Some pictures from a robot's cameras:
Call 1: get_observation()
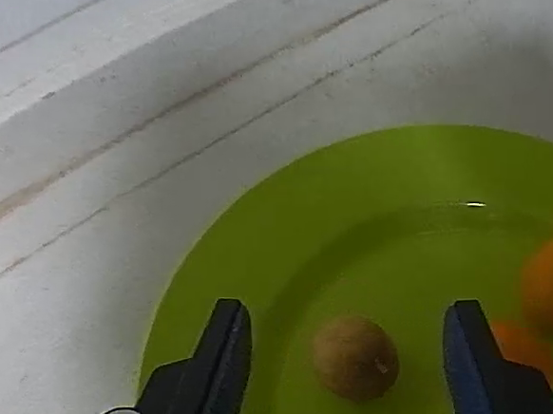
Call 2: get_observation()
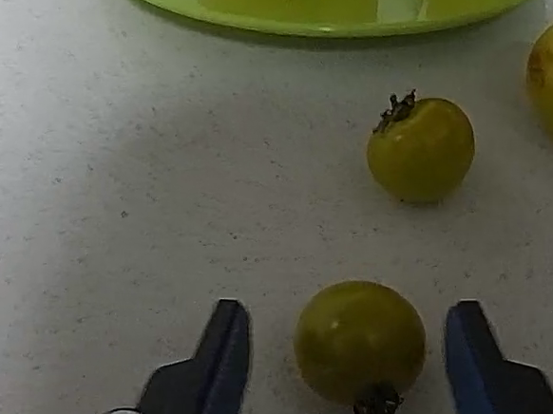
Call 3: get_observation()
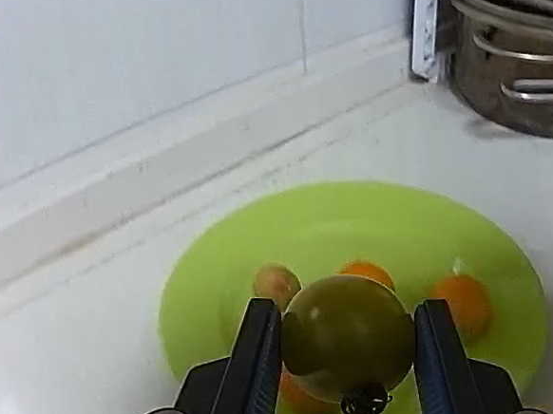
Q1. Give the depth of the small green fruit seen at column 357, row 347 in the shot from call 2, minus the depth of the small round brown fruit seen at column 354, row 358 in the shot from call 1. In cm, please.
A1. -5.5 centimeters

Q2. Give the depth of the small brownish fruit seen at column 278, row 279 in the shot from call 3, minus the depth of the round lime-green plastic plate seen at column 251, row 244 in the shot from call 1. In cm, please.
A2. 12.6 centimeters

